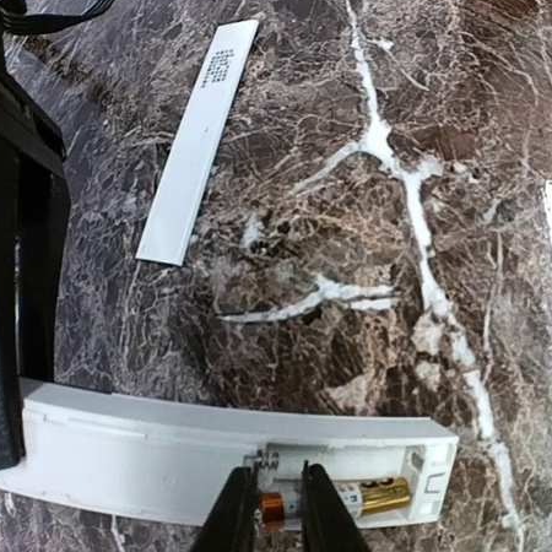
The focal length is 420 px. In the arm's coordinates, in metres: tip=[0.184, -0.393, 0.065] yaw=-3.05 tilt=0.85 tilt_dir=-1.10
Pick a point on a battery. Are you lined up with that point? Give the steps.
Battery: pixel (371, 494)
Where the gripper would land if lowered straight down: (287, 478)
Error right in the image ≈ 0.018 m
Error up in the image ≈ -0.007 m
Image right, in the arm's axes = (cos(yaw), sin(yaw)) = (cos(-3.05), sin(-3.05)) = (-0.996, -0.091)
Image up, in the arm's axes = (-sin(yaw), cos(yaw)) = (0.091, -0.996)
Move = error right · image right + error up · image up = 0.018 · (-0.996, -0.091) + (-0.007) · (0.091, -0.996) = (-0.019, 0.005) m
New position = tip + move = (0.184, -0.393) + (-0.019, 0.005) = (0.165, -0.388) m
Distance to move = √((-0.019)² + 0.005²) = 0.01965 m
Lined up (within 0.02 m)? 0.01965 < 0.02, so yes
